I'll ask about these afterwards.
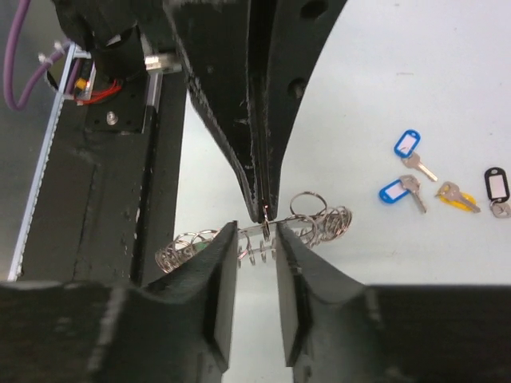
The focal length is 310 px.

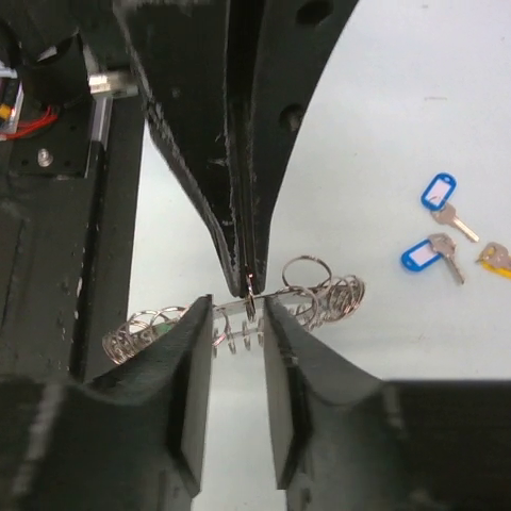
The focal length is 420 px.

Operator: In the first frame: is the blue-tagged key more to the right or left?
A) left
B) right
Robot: B)
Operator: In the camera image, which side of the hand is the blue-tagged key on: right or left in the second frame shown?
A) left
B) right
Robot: B)
